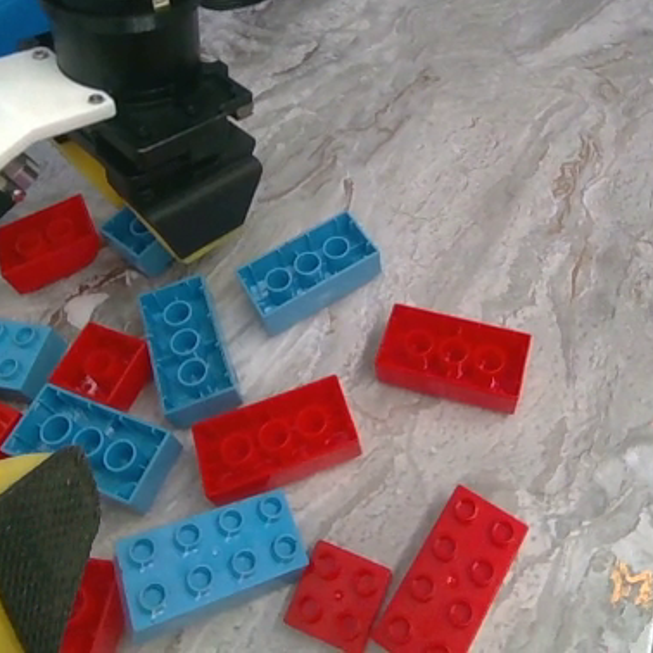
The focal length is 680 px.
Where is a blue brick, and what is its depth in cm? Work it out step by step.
Pixel: (189, 567)
Endpoints: (123, 594), (298, 530)
Size in pixels = √((298 − 123)² + (594 − 530)²) = 186 px
Physical size ≈ 6.4 cm
Distance = focal length × physical size ÷ size in pixels = 680 × 6.4 ÷ 186 = 23.4 cm
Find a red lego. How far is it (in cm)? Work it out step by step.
Pixel: (258, 446)
Endpoints: (200, 468), (350, 415)
Size in pixels = √((350 − 200)² + (468 − 415)²) = 159 px
Physical size ≈ 6.4 cm
Distance = focal length × physical size ÷ size in pixels = 680 × 6.4 ÷ 159 = 27.4 cm
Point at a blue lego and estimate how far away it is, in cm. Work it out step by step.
Pixel: (332, 259)
Endpoints: (254, 304), (369, 240)
Size in pixels = √((369 − 254)² + (304 − 240)²) = 132 px
Physical size ≈ 6.4 cm
Distance = focal length × physical size ÷ size in pixels = 680 × 6.4 ÷ 132 = 33.0 cm
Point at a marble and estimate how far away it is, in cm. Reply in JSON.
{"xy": [496, 66], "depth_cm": 43.7}
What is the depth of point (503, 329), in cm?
30.3
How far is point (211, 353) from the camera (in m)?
0.31
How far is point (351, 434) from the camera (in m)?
0.28
